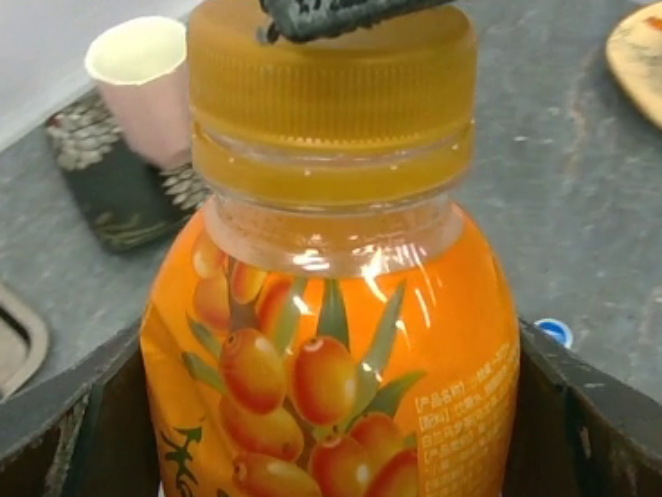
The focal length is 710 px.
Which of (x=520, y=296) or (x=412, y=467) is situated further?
(x=520, y=296)

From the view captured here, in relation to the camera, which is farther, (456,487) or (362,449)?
(362,449)

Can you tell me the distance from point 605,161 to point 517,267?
13.6 centimetres

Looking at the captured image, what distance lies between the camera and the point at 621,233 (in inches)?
21.72

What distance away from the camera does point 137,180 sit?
624 millimetres

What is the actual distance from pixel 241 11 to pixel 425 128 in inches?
1.12

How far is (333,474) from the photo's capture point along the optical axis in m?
0.09

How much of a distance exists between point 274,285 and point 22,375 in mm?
493

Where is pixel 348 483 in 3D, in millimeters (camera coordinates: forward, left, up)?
(93, -2, -31)

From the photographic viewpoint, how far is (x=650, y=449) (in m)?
0.07

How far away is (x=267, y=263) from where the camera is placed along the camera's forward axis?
94 mm

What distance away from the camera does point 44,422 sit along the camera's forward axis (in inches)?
3.33

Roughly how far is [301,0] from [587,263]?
1.684ft

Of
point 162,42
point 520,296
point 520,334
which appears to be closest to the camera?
point 520,334

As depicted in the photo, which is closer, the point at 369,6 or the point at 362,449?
the point at 369,6

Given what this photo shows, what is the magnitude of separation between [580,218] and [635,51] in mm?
199

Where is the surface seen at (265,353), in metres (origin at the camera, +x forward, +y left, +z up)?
(0.092, 0.008, -0.014)

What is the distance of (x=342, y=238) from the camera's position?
0.304 feet

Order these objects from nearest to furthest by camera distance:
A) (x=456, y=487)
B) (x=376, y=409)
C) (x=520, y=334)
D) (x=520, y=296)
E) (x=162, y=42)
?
(x=456, y=487) → (x=376, y=409) → (x=520, y=334) → (x=520, y=296) → (x=162, y=42)

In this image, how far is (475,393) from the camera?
0.320 ft

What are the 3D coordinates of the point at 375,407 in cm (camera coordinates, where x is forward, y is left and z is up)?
(9.1, -0.6, -2.0)

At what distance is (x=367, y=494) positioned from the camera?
9.4 centimetres
